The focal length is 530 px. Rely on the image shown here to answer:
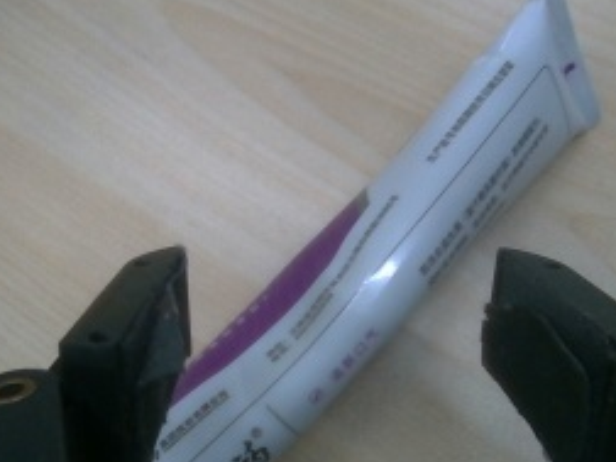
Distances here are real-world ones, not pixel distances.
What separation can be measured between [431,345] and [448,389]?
12 mm

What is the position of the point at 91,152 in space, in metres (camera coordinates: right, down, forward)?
(-0.068, -0.024, 0.164)

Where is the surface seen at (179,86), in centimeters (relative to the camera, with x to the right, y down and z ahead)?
(-4.1, -4.6, 17.0)

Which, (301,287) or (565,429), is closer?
(565,429)

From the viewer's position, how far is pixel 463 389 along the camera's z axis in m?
0.137

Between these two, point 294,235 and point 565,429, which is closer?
point 565,429

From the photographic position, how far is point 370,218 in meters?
0.133

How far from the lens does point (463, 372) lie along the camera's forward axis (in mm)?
139

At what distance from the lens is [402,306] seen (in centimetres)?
13.0

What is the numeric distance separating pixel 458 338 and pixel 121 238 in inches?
3.92

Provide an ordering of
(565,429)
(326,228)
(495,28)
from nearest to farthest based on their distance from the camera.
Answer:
(565,429)
(326,228)
(495,28)

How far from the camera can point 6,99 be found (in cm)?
17.1

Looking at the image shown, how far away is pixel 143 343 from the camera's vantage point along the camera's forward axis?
0.072 meters

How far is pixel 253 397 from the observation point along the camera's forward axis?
12.1cm

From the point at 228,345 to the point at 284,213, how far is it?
0.043m

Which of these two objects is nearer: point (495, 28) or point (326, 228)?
point (326, 228)

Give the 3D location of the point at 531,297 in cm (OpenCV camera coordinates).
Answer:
(3.5, 1.0, 8.4)

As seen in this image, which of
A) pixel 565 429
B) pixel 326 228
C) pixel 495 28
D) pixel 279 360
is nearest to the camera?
pixel 565 429

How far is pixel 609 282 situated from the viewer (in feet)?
0.475

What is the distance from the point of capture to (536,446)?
0.435 ft

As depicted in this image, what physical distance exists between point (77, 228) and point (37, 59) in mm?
64

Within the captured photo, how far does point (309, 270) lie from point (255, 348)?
0.079ft

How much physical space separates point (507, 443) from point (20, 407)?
0.116 m
